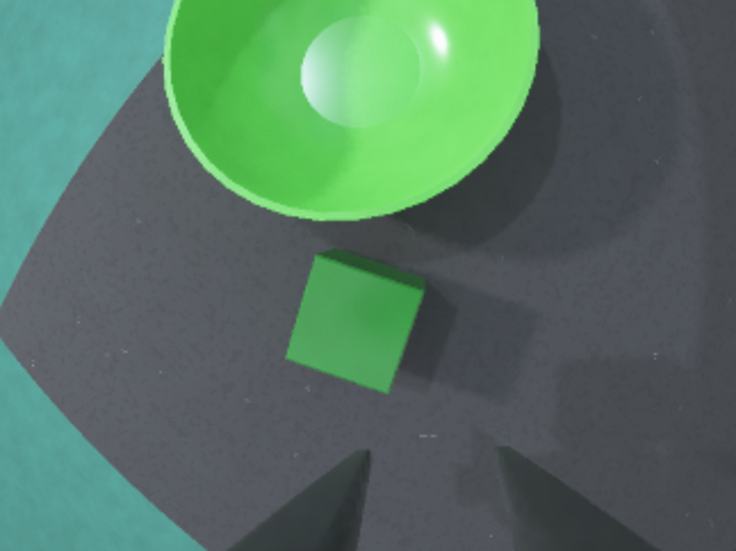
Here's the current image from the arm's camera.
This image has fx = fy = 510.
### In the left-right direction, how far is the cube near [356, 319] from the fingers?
3.1 cm to the left

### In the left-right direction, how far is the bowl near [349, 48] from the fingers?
4.1 cm to the left

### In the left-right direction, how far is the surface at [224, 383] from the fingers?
11.4 cm to the left

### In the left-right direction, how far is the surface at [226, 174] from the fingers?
8.1 cm to the left

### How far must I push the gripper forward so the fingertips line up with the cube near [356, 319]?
7.6 cm

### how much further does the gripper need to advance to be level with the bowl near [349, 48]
12.3 cm

